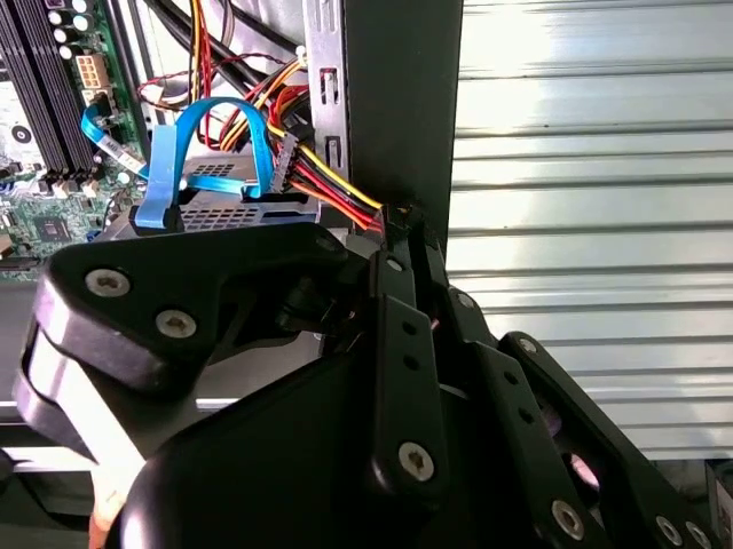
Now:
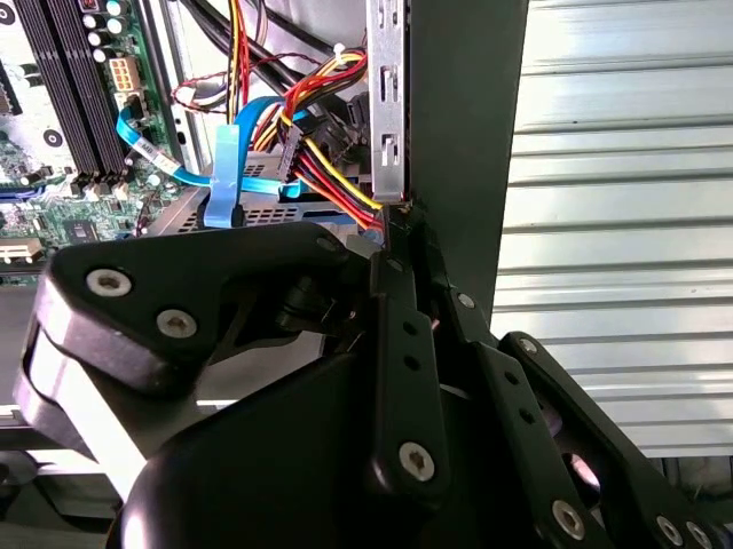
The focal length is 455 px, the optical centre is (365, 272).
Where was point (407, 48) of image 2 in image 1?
[345, 51]
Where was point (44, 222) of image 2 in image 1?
[14, 218]
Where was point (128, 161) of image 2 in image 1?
[97, 159]
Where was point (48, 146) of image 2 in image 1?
[17, 143]
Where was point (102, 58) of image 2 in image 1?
[68, 55]
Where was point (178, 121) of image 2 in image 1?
[148, 119]
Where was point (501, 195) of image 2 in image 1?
[445, 198]
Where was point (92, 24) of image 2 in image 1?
[57, 20]
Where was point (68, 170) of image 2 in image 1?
[37, 167]
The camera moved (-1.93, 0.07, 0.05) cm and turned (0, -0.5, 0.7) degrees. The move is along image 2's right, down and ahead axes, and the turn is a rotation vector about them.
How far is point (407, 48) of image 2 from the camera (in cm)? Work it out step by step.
Same point in image 1: (345, 51)
Lens distortion: small
With the camera's turn undone = (345, 51) rotated by (0, 0.5, -0.7) degrees = (346, 51)
Disparity in x = 346 − 407 = -61 px
Pixels from centre = 346 − 365 = -19 px
Depth = (focal length × move right − pixels from centre × move ahead) / disparity = (455 × (-1.93) − (-19) × 0.05) / (-61) = (-878.15 − (-0.95)) / (-61) = -877.2 / (-61) = 14.4 cm
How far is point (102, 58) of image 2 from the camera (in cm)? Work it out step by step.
Same point in image 1: (68, 55)
Lens distortion: small
With the camera's turn undone = (68, 55) rotated by (0, 0.5, -0.7) degrees = (71, 60)
Disparity in x = 71 − 102 = -31 px
Pixels from centre = 71 − 365 = -294 px
Depth = (focal length × move right − pixels from centre × move ahead) / disparity = (455 × (-1.93) − (-294) × 0.05) / (-31) = (-878.15 − (-14.7)) / (-31) = -863.45 / (-31) = 27.9 cm
